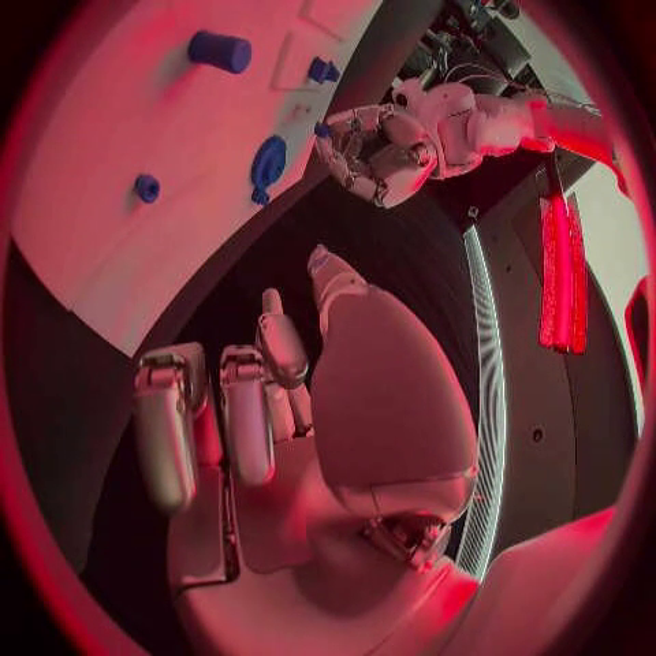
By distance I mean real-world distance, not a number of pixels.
**How long would a straight line from point <213, 239> to point <185, 242> be?**
~53 millimeters

**Depth reading at point <185, 242>?**
Close to 152 millimeters.

**What distance is point <194, 148> from the camera at?**
I'd estimate 95 millimeters.

